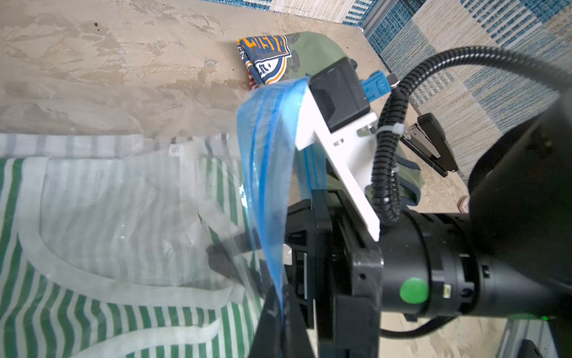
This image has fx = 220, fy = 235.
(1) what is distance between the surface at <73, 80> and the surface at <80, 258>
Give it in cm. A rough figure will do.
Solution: Approx. 18 cm
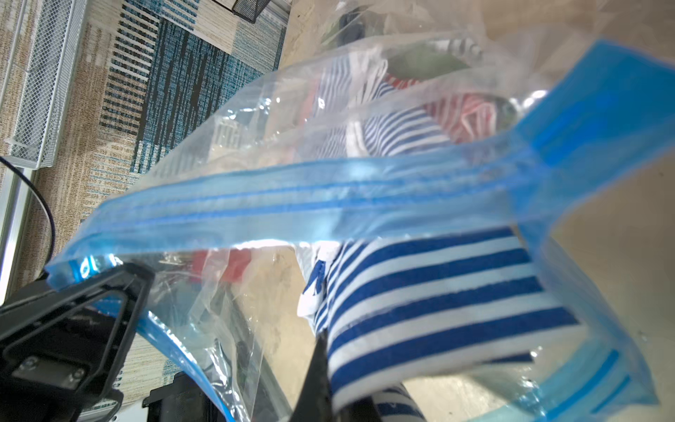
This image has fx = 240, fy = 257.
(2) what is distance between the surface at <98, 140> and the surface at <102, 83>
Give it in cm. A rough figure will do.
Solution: Approx. 11 cm
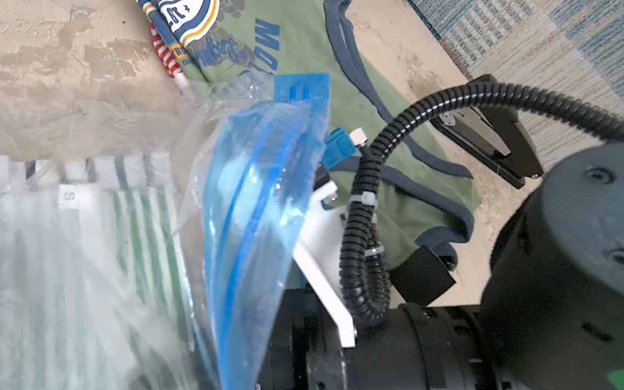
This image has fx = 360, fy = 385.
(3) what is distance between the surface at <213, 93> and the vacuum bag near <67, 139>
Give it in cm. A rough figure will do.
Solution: Approx. 12 cm
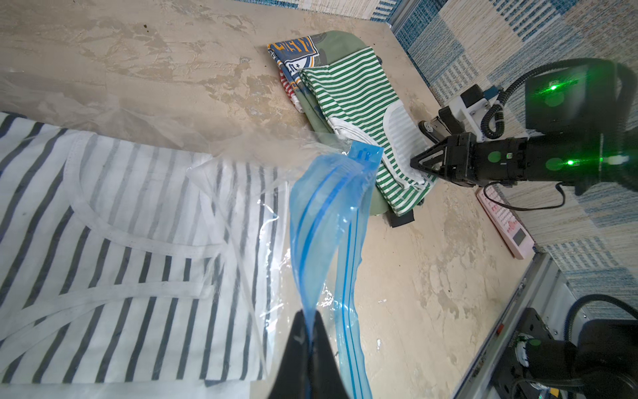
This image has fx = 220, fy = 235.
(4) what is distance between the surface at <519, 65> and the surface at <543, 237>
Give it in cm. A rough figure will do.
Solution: Approx. 39 cm
